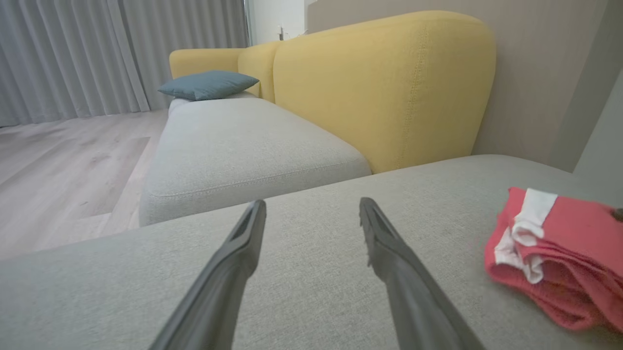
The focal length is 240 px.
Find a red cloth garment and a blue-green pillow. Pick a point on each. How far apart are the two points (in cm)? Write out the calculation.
Red cloth garment: at (555, 244), depth ~ 16.7 cm
Blue-green pillow: at (215, 84), depth ~ 145.7 cm
Offset across the image ~ 102.5 cm
Depth offset = 145.7 - 16.7 = 129.0 cm
Straight-line distance = sqrt(offset across the image**2 + depth offset**2) = sqrt(102.5**2 + 129.0**2) = 164.8 cm
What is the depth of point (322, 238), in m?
0.274
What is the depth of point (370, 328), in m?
0.180
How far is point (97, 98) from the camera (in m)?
2.783
